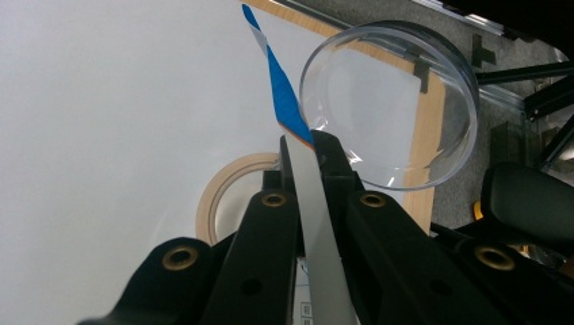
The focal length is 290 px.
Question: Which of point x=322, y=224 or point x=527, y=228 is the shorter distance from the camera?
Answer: point x=322, y=224

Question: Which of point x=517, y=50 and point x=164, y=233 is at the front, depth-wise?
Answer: point x=164, y=233

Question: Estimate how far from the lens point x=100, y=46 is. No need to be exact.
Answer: approximately 0.27 m

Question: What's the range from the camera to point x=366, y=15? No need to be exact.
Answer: approximately 1.26 m

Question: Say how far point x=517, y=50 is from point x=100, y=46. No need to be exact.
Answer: approximately 1.81 m

